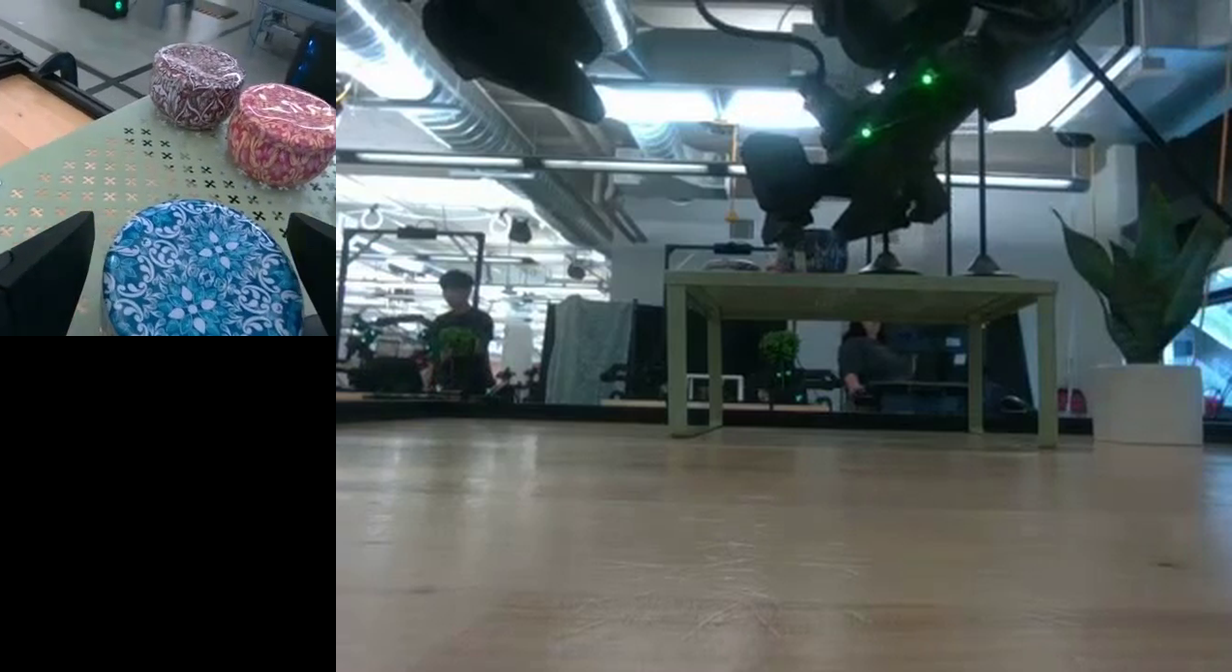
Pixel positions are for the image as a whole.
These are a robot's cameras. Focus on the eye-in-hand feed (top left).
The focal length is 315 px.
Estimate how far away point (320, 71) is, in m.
2.376
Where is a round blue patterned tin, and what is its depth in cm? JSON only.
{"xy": [200, 271], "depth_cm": 8.9}
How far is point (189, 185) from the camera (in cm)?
17.8
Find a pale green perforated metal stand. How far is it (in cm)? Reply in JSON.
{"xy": [50, 184], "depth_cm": 16.2}
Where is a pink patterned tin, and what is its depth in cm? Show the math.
Pixel: (283, 131)
Opposite edges: (231, 115), (332, 158)
Size in pixels = sqrt((332 - 231)**2 + (158 - 115)**2) = 110 px
Actual size ~ 6.0 cm
Depth = focal length * actual size / size in pixels = 315 * 6.0 / 110 = 17.2 cm
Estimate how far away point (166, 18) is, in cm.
323.4
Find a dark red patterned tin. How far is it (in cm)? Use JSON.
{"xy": [196, 82], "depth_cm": 18.8}
